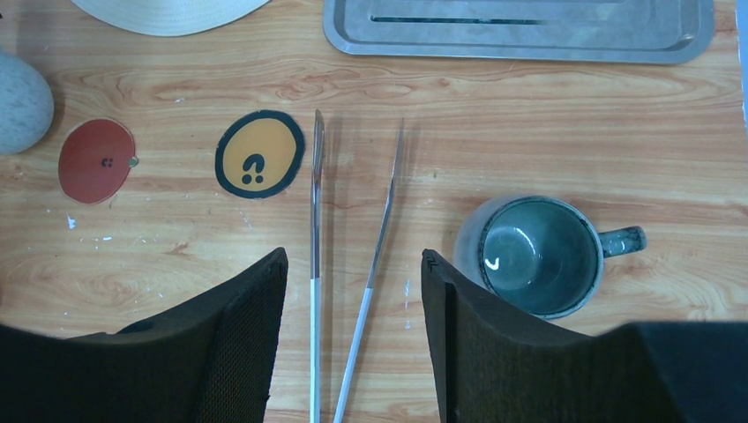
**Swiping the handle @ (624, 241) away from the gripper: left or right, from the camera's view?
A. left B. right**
B

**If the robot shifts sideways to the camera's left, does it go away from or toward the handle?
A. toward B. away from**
B

